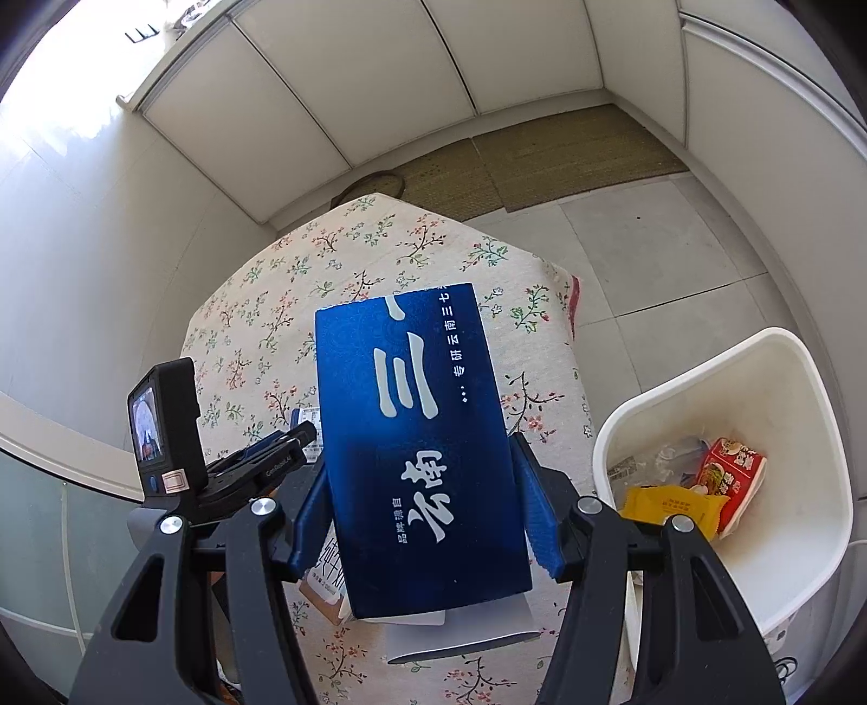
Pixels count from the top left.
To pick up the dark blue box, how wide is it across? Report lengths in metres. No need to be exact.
0.06 m

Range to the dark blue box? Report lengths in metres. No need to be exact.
0.09 m

